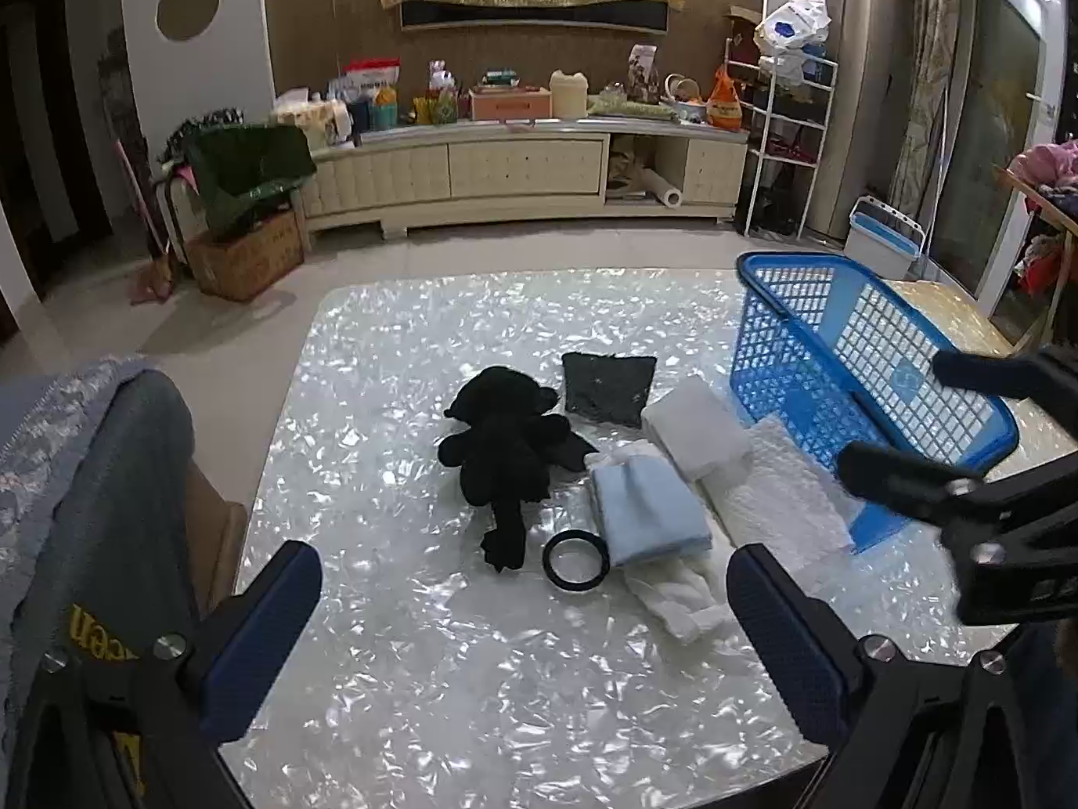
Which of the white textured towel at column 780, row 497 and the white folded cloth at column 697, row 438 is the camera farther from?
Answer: The white folded cloth.
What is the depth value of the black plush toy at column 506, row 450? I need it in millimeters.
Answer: 334 mm.
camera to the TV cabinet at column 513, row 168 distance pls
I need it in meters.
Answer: 1.534 m.
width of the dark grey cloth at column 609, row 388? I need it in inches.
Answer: 3.1 in.
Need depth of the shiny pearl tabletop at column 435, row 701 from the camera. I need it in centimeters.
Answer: 25.0 cm.
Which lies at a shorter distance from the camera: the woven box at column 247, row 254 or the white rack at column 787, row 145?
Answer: The woven box.
